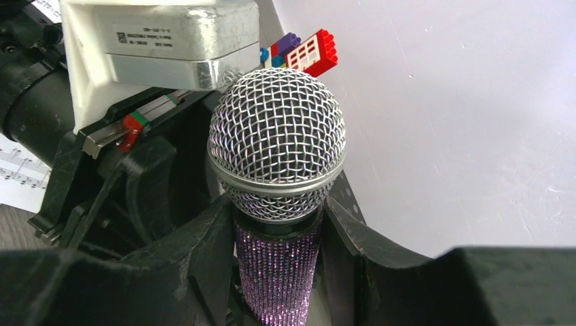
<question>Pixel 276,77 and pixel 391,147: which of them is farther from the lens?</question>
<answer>Pixel 391,147</answer>
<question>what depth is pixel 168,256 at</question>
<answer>7.2 centimetres</answer>
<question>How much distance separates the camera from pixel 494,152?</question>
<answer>53.5 centimetres</answer>
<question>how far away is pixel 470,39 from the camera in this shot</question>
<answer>52.5 centimetres</answer>
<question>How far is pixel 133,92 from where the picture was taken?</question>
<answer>12.0 centimetres</answer>
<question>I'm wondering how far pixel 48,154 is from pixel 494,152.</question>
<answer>63.7 centimetres</answer>
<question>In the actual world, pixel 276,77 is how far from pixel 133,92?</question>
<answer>6.3 centimetres</answer>
